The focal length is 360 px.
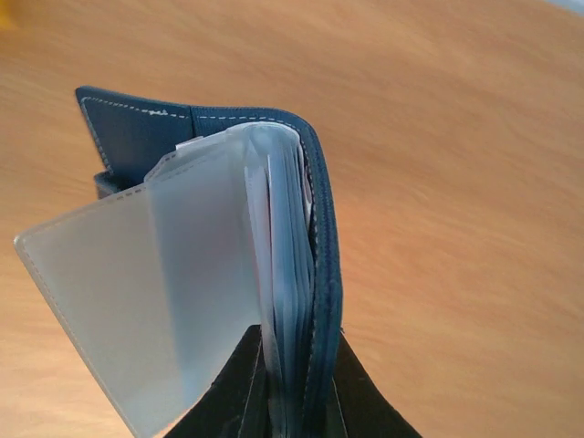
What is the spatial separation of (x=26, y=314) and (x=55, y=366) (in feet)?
0.162

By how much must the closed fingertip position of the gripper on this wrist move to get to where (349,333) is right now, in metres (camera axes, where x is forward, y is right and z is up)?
(0.252, 0.058, -0.080)

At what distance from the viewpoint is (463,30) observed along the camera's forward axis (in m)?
0.423

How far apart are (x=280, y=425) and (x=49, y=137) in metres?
0.345

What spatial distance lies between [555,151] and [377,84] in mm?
235

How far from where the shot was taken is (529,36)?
44.1 centimetres

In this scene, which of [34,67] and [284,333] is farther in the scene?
[34,67]

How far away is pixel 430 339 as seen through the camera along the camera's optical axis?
36.2cm

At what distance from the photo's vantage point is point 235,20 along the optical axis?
369 millimetres

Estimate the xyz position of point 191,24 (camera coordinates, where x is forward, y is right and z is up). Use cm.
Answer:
(35.9, -9.9, 19.4)

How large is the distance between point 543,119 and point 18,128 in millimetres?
560

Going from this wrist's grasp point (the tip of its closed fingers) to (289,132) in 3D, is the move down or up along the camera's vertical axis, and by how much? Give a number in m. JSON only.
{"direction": "up", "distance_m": 0.057}

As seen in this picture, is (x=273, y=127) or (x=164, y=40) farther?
(x=164, y=40)

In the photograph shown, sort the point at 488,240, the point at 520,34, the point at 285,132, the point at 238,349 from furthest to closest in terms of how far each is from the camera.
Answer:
the point at 520,34 > the point at 488,240 > the point at 285,132 > the point at 238,349

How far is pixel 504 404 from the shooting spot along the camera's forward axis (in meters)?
0.368

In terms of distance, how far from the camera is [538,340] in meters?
0.386

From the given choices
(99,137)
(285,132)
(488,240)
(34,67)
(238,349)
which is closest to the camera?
(238,349)

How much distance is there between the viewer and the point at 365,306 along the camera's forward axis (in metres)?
0.354

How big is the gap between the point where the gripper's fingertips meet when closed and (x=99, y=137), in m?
0.110

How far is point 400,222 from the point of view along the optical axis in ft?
1.225

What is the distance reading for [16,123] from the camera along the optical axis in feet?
1.035

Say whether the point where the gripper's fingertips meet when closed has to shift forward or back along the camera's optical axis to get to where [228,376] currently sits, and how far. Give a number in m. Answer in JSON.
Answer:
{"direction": "back", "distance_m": 0.030}

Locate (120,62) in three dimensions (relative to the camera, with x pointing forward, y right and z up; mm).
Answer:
(340, -161, 147)

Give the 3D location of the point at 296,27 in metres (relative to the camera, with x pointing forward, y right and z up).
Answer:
(0.381, 0.007, 0.201)

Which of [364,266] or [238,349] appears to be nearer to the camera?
[238,349]

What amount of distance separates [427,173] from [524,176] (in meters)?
0.125

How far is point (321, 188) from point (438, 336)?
33.8 centimetres
